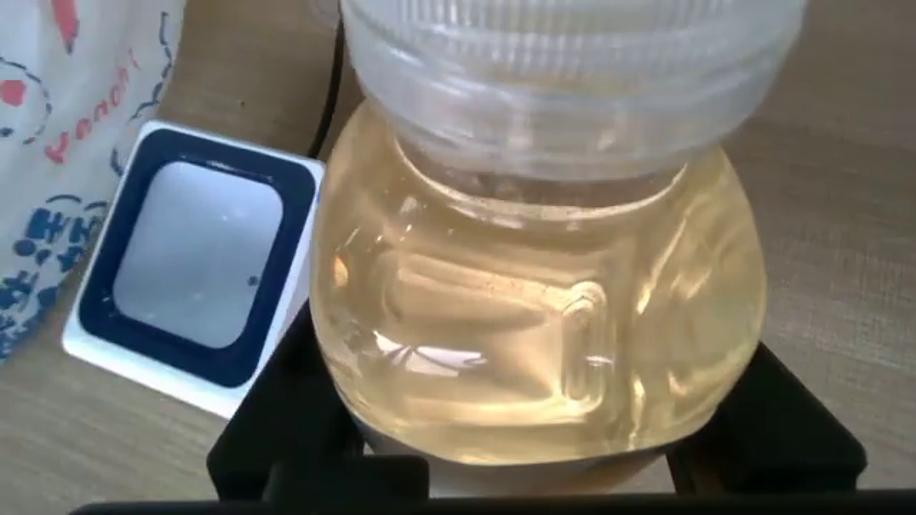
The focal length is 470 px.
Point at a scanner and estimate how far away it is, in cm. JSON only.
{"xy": [193, 279], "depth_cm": 18.6}
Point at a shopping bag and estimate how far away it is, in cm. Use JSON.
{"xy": [57, 116], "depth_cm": 20.7}
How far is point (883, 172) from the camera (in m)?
0.23
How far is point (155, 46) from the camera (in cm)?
24.2
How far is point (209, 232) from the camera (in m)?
0.19
